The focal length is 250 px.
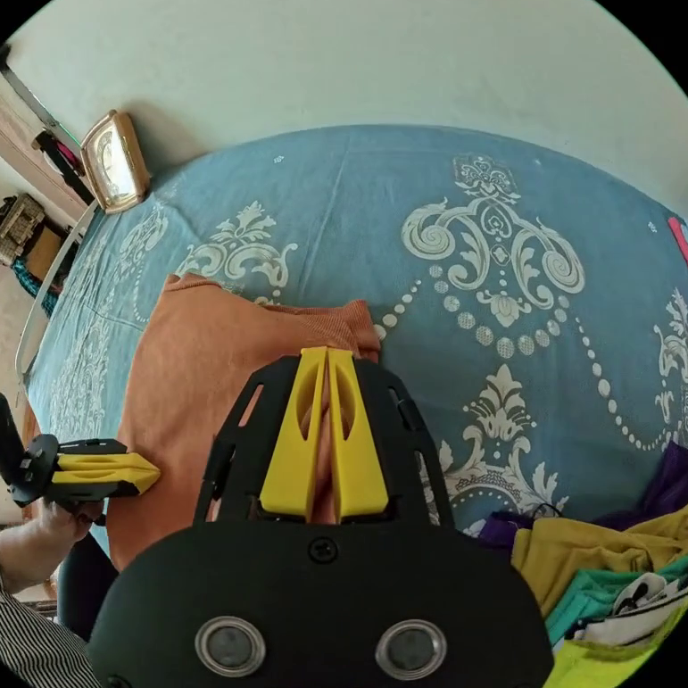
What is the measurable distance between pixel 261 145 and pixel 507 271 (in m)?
0.669

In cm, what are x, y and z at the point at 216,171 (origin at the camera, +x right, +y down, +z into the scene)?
(-34.4, -48.7, 54.6)

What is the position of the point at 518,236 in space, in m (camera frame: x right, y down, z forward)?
(0.257, -0.159, 0.298)

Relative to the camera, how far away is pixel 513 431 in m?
0.219

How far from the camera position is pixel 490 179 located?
345 millimetres

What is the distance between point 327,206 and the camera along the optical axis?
0.386 m

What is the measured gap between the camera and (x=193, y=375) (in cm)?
23.3

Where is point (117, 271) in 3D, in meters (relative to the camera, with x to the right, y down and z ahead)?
(-0.659, -0.225, 0.527)

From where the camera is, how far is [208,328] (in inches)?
9.61

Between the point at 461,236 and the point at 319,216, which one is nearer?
the point at 461,236

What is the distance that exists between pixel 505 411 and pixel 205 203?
704 millimetres

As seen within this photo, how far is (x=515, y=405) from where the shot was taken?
228 millimetres

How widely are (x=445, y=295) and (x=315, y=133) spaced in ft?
1.771

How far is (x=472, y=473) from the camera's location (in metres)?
0.212

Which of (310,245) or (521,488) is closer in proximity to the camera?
(521,488)

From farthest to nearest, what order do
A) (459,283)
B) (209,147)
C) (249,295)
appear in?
(209,147) > (249,295) > (459,283)

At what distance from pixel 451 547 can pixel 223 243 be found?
0.511 meters

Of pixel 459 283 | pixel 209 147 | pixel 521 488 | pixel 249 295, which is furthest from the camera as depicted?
pixel 209 147

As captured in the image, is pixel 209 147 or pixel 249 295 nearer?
pixel 249 295

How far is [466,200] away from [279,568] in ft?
1.496

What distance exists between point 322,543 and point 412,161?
534 mm

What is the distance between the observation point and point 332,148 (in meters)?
0.450

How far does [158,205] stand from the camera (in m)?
0.585
